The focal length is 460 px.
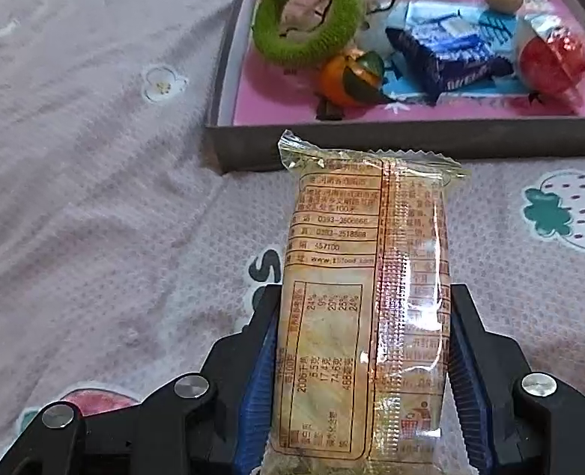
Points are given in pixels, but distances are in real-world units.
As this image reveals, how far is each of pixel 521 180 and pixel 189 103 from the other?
0.21 metres

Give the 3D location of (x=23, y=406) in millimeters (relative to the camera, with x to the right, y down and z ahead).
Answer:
(-133, 85, 188)

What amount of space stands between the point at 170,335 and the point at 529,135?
22.1 cm

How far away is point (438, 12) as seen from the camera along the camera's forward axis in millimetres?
332

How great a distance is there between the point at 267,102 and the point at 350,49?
0.06 metres

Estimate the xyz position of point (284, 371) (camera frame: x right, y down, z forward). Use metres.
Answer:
(-0.002, 0.029, 0.099)

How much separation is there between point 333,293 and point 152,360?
0.431 feet

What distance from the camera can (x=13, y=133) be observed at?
0.29m

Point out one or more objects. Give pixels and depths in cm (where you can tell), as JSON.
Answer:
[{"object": "lilac bedspread", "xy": [4, 205], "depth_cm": 25.8}, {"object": "clear-wrapped cracker packet", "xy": [367, 317]}]

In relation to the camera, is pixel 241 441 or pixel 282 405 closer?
pixel 241 441

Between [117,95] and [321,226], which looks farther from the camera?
[117,95]

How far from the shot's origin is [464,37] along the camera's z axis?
274mm

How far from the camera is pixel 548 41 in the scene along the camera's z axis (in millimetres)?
234

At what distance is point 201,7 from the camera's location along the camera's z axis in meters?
0.36

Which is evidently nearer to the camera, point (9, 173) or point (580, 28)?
point (9, 173)

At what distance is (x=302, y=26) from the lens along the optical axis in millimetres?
281

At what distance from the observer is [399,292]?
10.2cm

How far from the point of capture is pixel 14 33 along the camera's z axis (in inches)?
14.54
